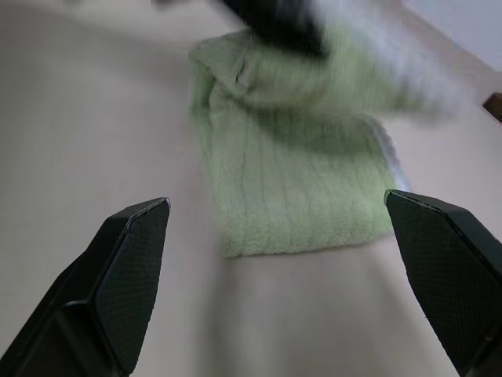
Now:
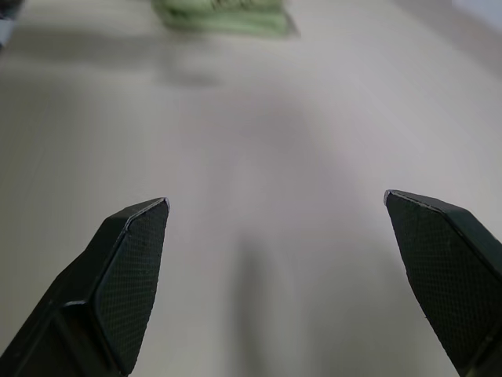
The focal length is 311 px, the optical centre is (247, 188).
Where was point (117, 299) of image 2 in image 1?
on the gripper
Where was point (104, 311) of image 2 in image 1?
on the gripper
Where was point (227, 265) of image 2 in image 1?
hidden
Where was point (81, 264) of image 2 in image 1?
on the gripper
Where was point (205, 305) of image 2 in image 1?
hidden
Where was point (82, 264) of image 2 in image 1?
on the gripper
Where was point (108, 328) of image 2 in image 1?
on the gripper
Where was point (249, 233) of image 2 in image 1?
[185, 200]
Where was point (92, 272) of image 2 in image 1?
on the gripper
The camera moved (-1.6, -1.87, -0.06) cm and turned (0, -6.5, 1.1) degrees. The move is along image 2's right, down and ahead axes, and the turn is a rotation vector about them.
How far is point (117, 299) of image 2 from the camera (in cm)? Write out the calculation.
Same point in image 1: it moves with the camera, so can't triangulate
Depth by eye ≈ 6.4 cm
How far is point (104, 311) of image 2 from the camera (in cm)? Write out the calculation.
Same point in image 1: it moves with the camera, so can't triangulate
Depth by eye ≈ 5.9 cm
